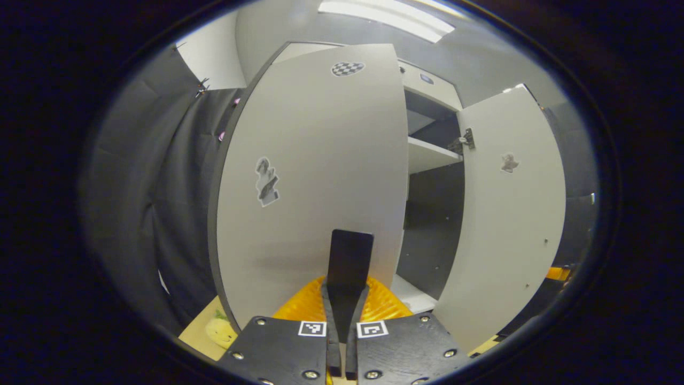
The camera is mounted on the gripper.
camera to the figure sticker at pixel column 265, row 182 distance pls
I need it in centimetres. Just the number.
18.3
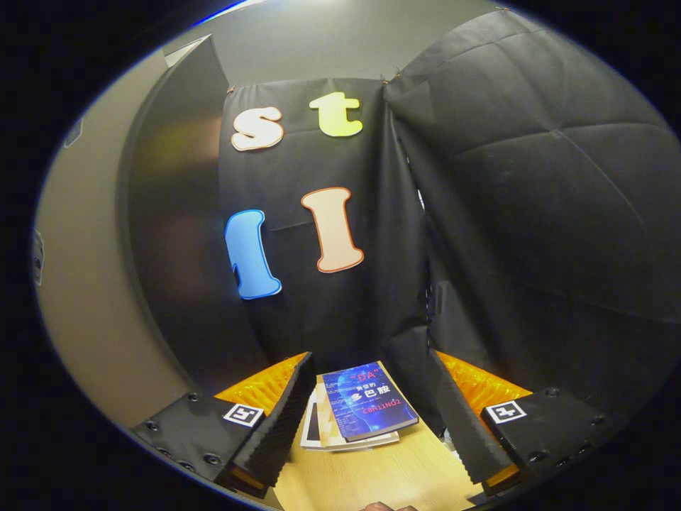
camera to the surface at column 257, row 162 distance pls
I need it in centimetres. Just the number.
67.8
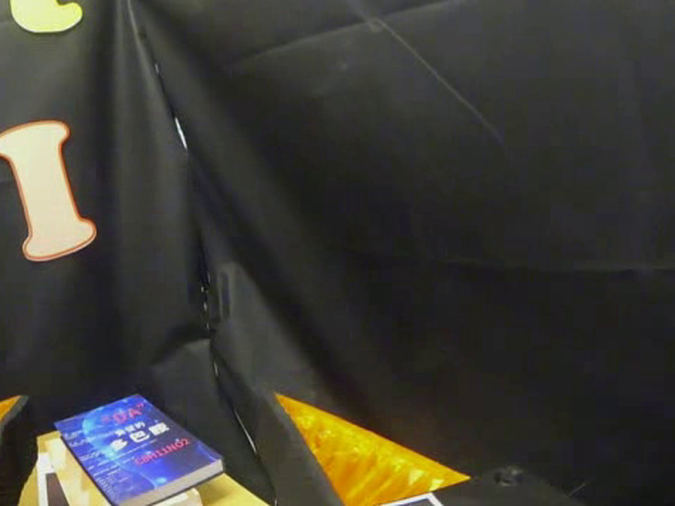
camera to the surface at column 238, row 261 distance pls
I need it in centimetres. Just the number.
94.2
